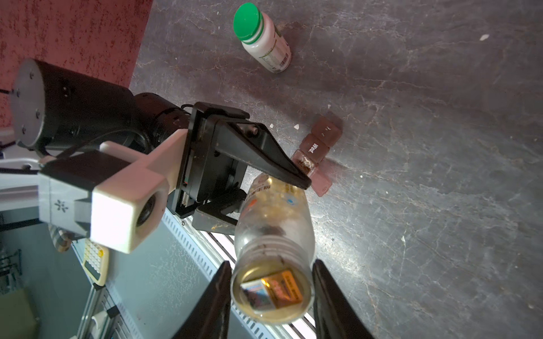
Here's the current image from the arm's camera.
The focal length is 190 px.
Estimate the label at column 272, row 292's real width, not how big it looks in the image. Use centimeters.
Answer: 1.5 cm
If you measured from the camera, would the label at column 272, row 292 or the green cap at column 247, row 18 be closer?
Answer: the label
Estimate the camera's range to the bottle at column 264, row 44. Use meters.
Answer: 0.260 m
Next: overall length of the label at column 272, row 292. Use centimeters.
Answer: 2.3 cm
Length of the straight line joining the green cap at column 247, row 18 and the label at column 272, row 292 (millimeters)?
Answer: 275 mm
